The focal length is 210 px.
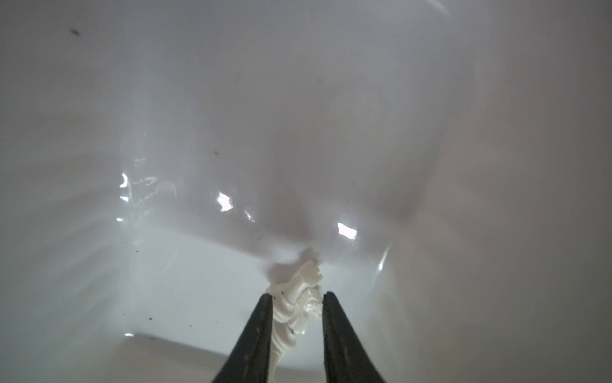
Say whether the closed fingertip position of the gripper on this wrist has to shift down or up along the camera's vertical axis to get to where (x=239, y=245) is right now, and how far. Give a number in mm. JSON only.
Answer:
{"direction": "up", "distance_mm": 22}

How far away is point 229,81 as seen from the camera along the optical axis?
0.273 ft

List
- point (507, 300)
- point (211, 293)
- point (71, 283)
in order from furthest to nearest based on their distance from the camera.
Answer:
point (211, 293), point (71, 283), point (507, 300)

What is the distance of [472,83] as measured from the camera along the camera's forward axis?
79 mm

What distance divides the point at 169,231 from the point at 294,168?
0.070 metres

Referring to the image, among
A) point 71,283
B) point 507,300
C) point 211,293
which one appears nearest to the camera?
point 507,300

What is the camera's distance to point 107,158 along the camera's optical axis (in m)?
0.090

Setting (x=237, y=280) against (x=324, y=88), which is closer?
(x=324, y=88)

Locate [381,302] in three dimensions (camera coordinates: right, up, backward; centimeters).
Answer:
(4.4, -5.9, -11.5)

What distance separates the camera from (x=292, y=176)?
0.096 meters

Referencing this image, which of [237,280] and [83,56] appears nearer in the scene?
[83,56]

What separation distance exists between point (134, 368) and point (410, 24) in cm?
21.4

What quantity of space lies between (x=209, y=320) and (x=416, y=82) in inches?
6.16

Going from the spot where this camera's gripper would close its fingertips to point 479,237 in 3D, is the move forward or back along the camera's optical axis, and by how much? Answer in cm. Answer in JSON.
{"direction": "back", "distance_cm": 1.8}

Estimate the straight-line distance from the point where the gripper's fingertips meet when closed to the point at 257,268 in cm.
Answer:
3.1

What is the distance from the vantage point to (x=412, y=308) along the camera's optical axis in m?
0.098

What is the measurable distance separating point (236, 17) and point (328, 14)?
3.2 centimetres

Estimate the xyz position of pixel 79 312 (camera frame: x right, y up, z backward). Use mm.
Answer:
(-101, -55, -99)

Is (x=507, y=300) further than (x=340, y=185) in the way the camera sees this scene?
No

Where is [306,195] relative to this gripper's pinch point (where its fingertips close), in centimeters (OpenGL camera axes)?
(0.5, 4.6, -0.5)

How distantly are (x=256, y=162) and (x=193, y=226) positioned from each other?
0.046 m

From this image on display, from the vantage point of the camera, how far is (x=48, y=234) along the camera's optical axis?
0.078 metres

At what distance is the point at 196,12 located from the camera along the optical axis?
0.075 m

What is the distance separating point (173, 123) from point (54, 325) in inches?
3.62

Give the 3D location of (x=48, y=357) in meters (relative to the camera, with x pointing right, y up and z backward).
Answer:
(-0.102, -0.067, -0.088)

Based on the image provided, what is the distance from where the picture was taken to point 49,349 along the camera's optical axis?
8.8cm

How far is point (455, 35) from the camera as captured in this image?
7.5 centimetres
